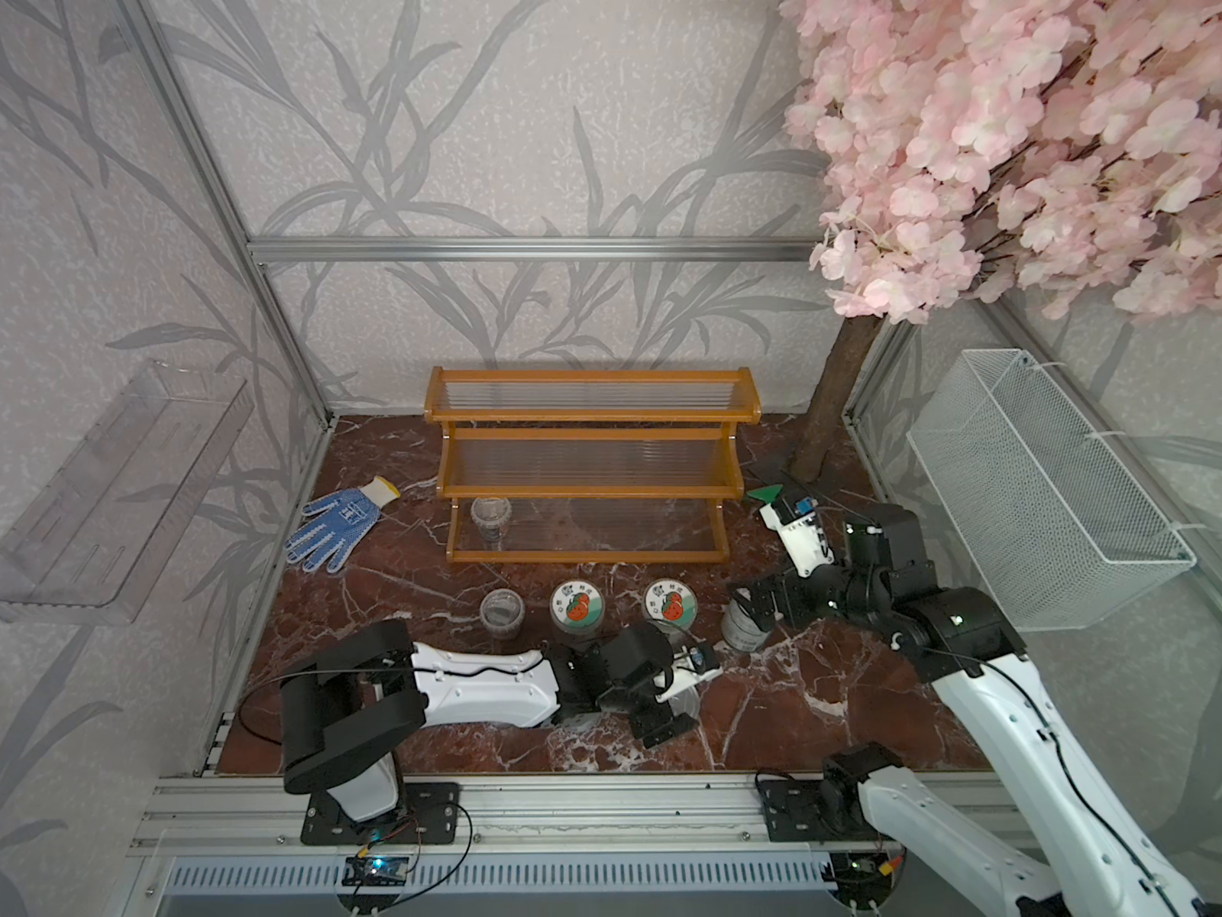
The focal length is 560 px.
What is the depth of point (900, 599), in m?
0.527
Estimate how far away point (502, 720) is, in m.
0.558
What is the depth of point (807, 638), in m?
0.912
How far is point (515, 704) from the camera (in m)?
0.541
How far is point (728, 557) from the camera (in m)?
0.973
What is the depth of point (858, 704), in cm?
84.7
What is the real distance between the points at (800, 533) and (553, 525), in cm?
50.5
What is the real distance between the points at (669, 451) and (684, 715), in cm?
57.6
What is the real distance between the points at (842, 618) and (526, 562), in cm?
53.8
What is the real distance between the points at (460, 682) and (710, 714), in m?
0.494
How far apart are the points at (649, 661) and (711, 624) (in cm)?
34.1
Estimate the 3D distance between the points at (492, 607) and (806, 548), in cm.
47.9
